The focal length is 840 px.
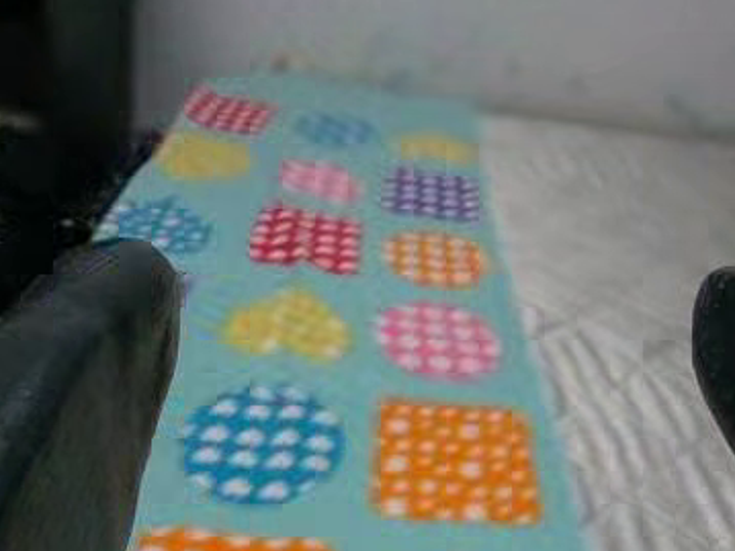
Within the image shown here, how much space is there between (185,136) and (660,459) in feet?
2.501

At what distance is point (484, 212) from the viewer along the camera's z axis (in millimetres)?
1118

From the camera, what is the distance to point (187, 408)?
2.361 feet

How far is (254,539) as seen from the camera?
0.610 meters

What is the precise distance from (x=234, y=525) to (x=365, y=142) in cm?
74.9

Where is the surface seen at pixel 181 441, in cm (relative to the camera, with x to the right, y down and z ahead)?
(-15.0, 13.4, 68.6)

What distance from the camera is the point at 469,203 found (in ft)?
3.707

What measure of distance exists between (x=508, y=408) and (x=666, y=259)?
420 mm

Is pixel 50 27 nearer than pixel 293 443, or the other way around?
pixel 293 443

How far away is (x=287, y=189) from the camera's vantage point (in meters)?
1.091

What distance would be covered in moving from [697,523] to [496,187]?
2.035ft

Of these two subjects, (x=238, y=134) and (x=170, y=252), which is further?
(x=238, y=134)

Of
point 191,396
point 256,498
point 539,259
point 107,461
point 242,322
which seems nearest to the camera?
point 107,461

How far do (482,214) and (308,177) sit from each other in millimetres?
239

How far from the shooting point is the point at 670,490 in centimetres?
70.1

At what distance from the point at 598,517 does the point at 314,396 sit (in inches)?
10.24

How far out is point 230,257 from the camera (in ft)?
3.059

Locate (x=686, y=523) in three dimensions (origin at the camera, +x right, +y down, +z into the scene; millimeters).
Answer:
(256, 198, 671)

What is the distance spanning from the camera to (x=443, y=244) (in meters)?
1.021

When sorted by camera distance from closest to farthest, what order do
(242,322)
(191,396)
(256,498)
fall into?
(256,498), (191,396), (242,322)

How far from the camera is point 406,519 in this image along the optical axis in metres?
0.641

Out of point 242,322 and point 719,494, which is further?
point 242,322

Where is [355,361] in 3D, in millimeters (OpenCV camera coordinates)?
(-11, 81, 802)
